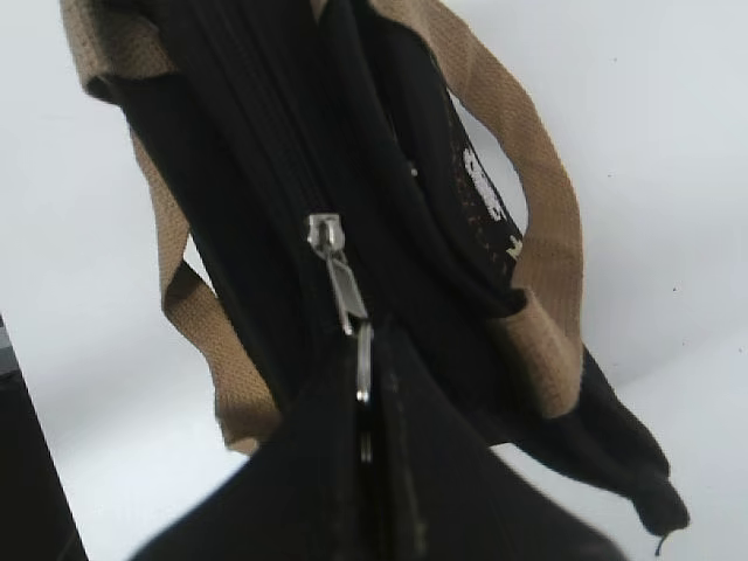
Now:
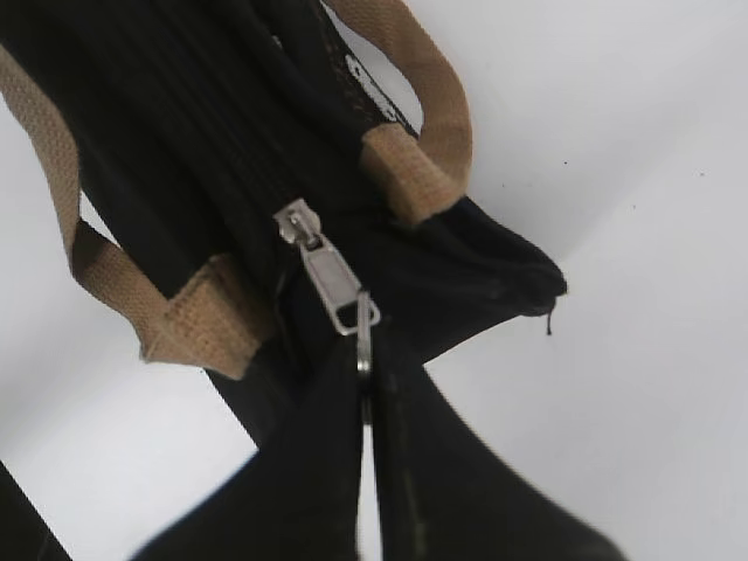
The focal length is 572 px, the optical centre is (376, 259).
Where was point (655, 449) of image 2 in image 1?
out of view
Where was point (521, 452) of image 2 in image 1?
out of view
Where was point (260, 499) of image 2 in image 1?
on the gripper
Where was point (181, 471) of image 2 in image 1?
hidden
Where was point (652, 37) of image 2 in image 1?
out of view
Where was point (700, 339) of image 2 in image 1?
out of view
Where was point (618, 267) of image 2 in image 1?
[704, 410]
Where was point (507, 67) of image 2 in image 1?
[620, 187]
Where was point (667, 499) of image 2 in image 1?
out of view
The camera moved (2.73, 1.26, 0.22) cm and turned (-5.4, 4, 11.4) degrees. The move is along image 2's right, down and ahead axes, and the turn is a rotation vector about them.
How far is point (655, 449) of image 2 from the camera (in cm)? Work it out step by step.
Same point in image 1: out of view, so can't triangulate
Depth by eye ≈ 32.6 cm
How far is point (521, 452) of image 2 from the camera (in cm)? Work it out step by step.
Same point in image 1: out of view, so can't triangulate
Depth by eye ≈ 33.0 cm
